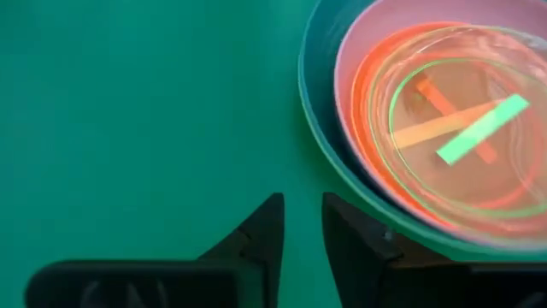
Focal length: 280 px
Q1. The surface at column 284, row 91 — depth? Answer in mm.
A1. 243 millimeters

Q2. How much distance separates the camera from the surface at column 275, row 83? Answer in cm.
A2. 24.6 centimeters

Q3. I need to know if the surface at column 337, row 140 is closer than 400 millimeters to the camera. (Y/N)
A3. Y

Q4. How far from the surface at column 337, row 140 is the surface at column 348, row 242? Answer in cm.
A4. 11.5 centimeters

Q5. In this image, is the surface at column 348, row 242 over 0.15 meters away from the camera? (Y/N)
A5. N

